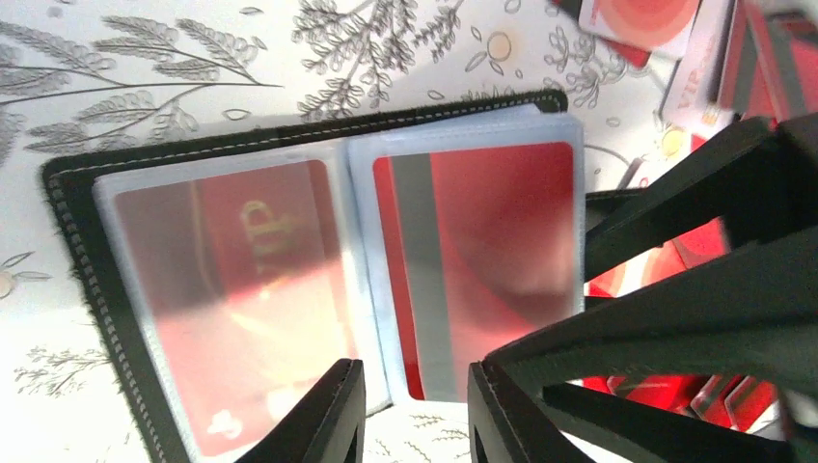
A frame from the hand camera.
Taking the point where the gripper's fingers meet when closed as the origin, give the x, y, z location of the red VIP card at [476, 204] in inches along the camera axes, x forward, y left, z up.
(0.8, -0.6, 1.6)
